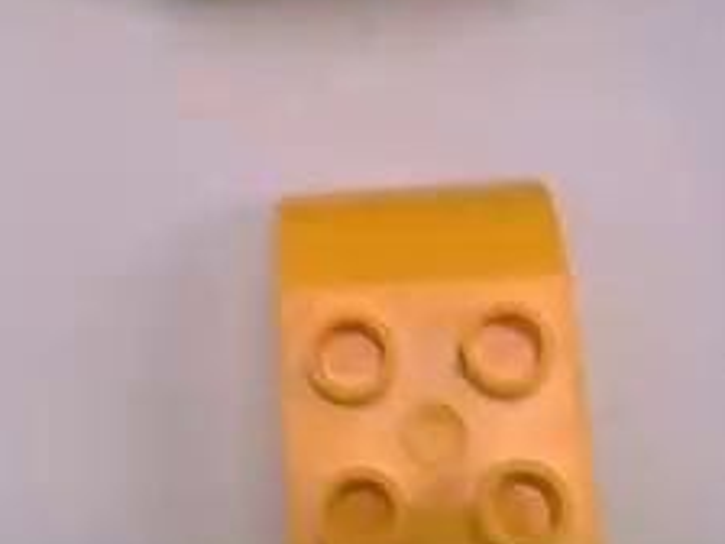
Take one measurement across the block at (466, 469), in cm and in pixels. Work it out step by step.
Physical size ≈ 3.0 cm
Opposite edges: (284, 481), (591, 462)
Size in pixels = √((591 − 284)² + (481 − 462)²) = 308 px
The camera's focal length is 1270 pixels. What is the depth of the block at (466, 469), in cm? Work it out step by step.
Distance from the camera = focal length × physical size ÷ size in pixels = 1270 × 3.0 ÷ 308 = 12.4 cm
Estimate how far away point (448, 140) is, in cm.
16.2
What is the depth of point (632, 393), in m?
0.15
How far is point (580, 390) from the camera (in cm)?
12.6
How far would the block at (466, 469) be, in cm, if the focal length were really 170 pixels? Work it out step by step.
Distance from the camera = focal length × physical size ÷ size in pixels = 170 × 3.0 ÷ 308 = 1.7 cm
